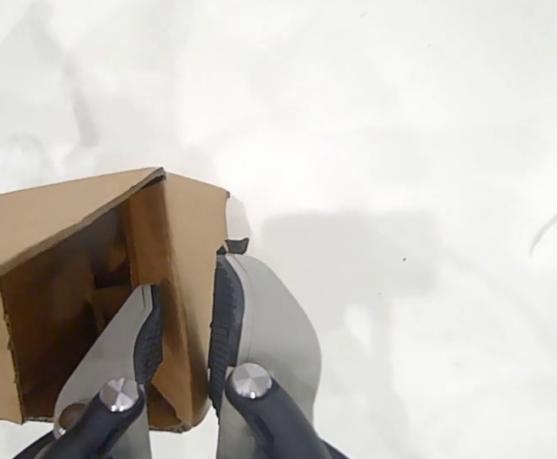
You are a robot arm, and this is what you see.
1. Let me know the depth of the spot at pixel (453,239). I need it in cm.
Maybe 18.1 centimetres.
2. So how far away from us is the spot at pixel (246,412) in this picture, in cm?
The depth is 8.0 centimetres.
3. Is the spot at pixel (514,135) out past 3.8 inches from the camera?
Yes.
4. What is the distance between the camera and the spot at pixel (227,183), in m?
0.192 metres.
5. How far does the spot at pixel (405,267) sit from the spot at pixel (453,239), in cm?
It comes to 2.2 centimetres.
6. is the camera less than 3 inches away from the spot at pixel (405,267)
No.
